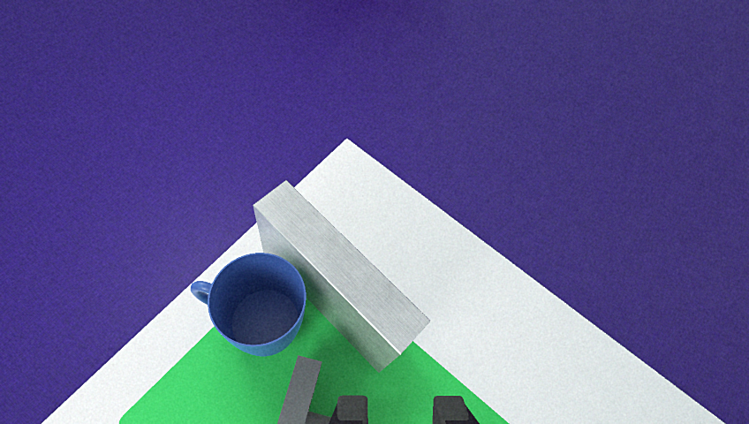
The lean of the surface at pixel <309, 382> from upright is 90°.
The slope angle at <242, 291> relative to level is 84°.
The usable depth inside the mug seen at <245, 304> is 10 cm.
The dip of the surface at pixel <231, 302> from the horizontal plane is 84°.
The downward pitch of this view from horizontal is 63°.
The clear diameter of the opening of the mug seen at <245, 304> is 9 cm.
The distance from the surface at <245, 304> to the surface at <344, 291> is 16 cm.
